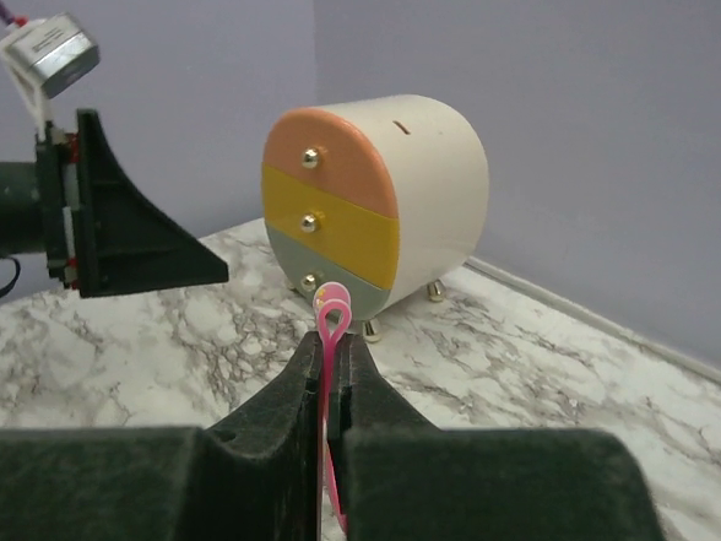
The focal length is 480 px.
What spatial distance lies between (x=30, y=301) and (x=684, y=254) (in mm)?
817

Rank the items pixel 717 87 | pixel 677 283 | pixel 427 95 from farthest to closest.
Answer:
pixel 427 95, pixel 677 283, pixel 717 87

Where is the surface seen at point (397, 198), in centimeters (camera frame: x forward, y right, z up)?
(45.9, 3.5, 6.8)

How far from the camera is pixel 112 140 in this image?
0.682 meters

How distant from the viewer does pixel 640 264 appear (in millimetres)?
593

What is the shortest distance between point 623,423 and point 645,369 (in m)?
0.102

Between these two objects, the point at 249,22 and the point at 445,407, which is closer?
the point at 445,407

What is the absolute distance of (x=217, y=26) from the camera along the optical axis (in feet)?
2.390

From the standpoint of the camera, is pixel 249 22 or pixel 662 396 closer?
pixel 662 396

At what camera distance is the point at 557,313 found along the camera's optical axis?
0.640 m

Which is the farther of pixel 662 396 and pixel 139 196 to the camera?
pixel 662 396

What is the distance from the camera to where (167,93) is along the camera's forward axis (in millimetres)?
714

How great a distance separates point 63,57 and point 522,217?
582mm

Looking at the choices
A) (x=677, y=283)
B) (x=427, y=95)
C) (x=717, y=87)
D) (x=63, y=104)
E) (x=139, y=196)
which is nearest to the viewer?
(x=139, y=196)

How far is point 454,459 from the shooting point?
0.034 m

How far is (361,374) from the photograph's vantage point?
0.105 meters

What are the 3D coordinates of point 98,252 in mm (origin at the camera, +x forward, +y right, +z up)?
(267, -146, 10)

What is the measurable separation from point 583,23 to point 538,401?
42.3cm

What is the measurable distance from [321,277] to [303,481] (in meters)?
0.515

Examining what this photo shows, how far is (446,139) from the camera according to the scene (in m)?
0.524

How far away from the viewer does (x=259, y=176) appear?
0.882 meters

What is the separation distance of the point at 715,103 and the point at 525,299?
0.304 m

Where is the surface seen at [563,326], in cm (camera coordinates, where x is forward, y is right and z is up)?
(61.6, 25.9, -7.2)
